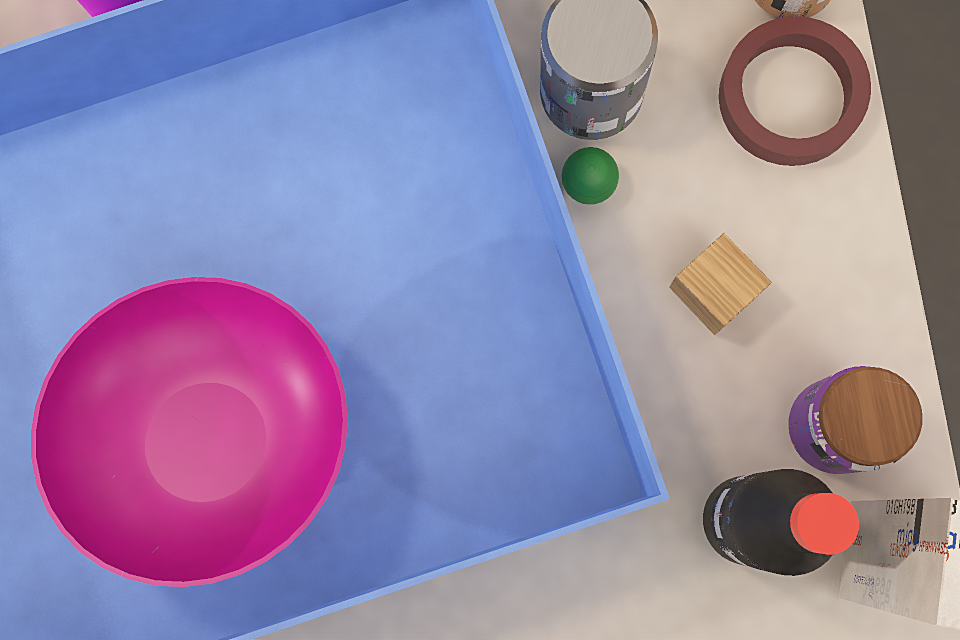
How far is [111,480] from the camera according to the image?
78.4 cm

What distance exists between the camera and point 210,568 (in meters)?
0.748

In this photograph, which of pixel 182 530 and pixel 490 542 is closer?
pixel 182 530

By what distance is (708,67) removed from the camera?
88.5cm

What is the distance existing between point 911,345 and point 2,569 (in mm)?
644

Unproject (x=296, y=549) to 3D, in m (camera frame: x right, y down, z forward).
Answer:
(-0.125, 0.157, 0.841)

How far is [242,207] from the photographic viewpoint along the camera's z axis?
880mm

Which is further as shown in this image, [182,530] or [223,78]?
[223,78]

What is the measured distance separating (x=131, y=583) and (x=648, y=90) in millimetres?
500

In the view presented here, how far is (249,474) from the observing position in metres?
0.790

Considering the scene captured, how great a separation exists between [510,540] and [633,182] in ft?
0.870

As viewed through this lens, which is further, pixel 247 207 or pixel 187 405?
pixel 247 207

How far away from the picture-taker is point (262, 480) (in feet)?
2.586

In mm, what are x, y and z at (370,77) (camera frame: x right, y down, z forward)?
(-79, -175, 891)

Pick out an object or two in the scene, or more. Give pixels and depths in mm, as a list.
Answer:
- bottle (779,521): 649 mm

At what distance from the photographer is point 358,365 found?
33.83 inches

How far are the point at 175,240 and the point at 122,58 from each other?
0.130 m

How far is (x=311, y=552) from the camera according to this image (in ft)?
2.758
